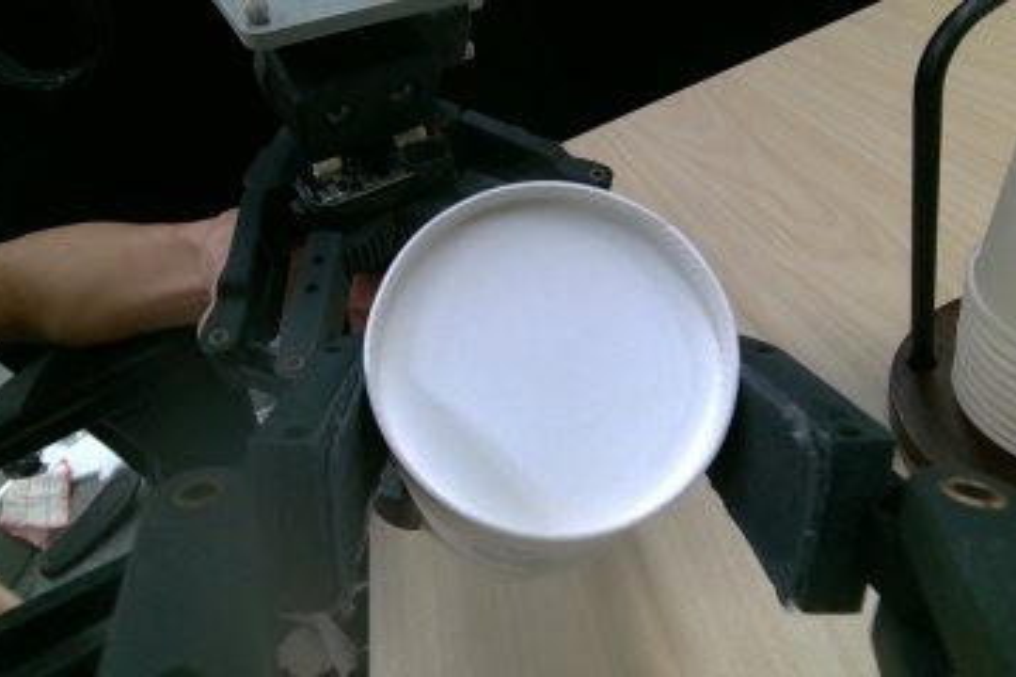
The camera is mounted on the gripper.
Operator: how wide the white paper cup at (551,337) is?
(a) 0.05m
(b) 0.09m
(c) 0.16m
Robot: a
